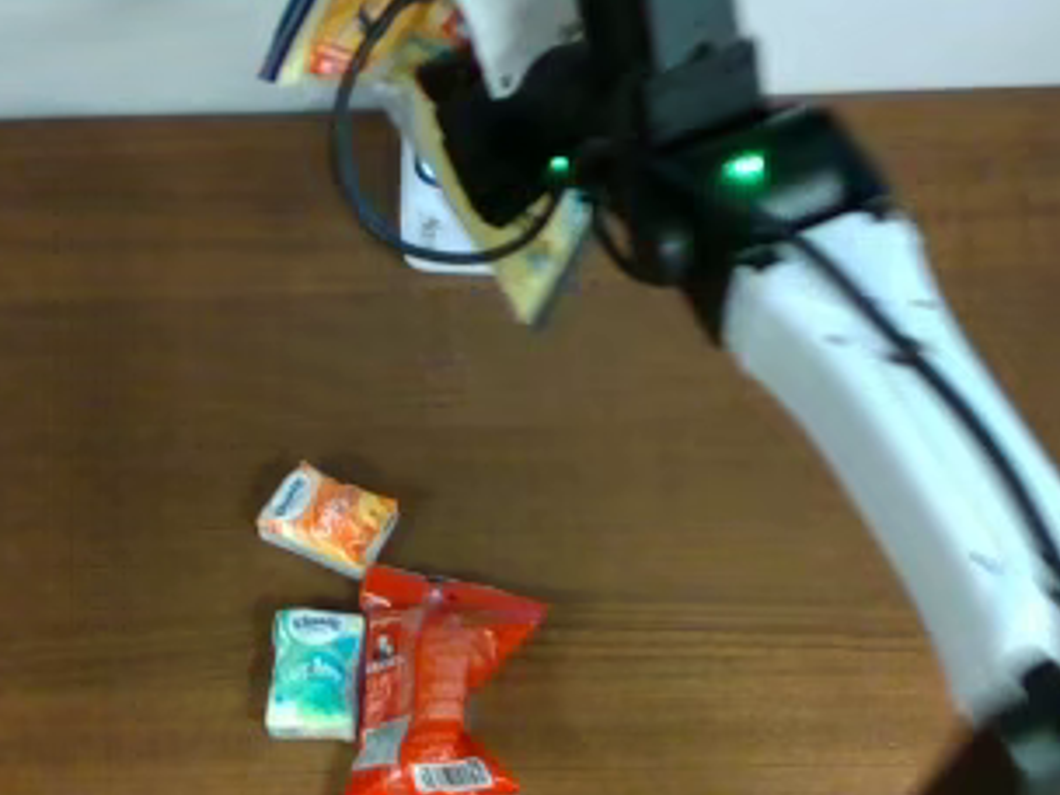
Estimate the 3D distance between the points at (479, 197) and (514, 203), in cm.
2.0
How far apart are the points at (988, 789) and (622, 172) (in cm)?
26.8
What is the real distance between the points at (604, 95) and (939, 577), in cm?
25.5
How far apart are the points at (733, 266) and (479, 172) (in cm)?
18.4
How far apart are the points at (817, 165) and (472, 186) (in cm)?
18.8
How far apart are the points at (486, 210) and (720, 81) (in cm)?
14.5
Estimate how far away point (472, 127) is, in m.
0.698
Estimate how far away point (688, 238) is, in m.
0.578
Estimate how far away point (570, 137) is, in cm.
66.4
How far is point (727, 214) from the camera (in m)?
0.562
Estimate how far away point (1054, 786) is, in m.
0.484
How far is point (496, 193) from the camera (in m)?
0.718
